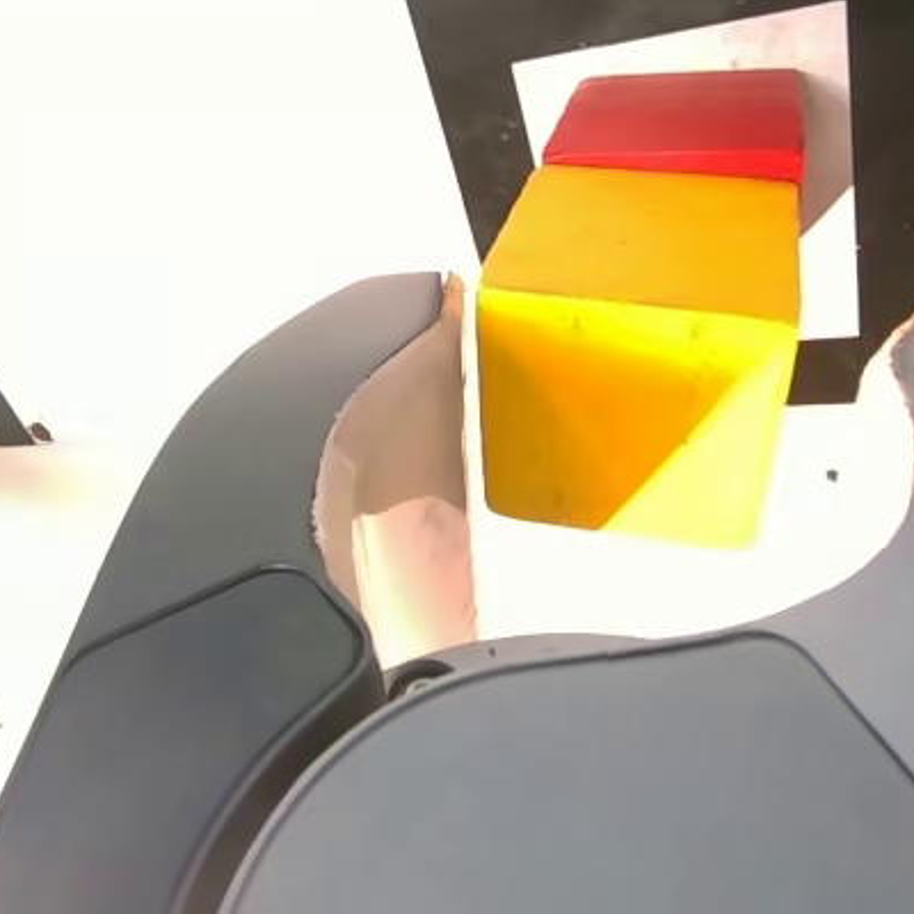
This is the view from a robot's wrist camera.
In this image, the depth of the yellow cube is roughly 106 mm.
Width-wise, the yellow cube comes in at 37 mm.
